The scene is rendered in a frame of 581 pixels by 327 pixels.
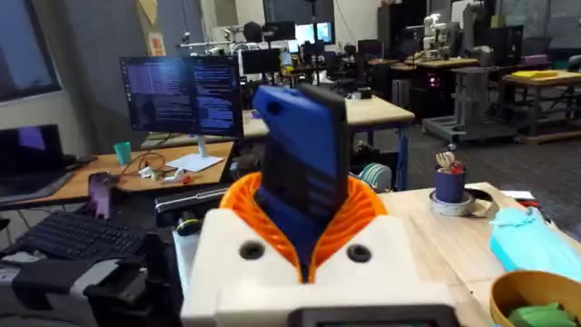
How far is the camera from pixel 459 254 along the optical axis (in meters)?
0.61

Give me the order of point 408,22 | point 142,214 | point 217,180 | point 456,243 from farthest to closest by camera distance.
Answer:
point 408,22, point 217,180, point 142,214, point 456,243

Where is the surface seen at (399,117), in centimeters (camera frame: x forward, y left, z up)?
(202.7, -64.3, 25.2)

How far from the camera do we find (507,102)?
361.9 centimetres

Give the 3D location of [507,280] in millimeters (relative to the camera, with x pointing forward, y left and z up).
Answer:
(439, -283, -161)

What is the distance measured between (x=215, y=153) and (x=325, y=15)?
465.9 centimetres

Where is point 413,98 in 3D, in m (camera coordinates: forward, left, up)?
(4.301, -1.542, 0.781)

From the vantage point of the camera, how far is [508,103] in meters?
3.61

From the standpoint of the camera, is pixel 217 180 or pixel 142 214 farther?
pixel 217 180

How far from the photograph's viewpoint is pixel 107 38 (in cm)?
257.9

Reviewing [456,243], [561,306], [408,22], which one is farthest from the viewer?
[408,22]

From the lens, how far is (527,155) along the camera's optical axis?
284.2cm

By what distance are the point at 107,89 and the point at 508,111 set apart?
13.014 feet

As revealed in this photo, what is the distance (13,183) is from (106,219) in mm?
916

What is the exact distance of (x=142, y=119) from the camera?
161.2cm

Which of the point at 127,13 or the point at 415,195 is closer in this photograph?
the point at 415,195

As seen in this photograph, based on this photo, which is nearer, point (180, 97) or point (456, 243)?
point (456, 243)

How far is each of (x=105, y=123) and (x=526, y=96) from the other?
429.6 centimetres

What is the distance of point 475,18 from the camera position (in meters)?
3.72

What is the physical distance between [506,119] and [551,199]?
1714mm

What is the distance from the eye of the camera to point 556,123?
3424 mm

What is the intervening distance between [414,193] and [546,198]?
6.160 feet

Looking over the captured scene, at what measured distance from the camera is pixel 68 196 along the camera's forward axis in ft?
4.33
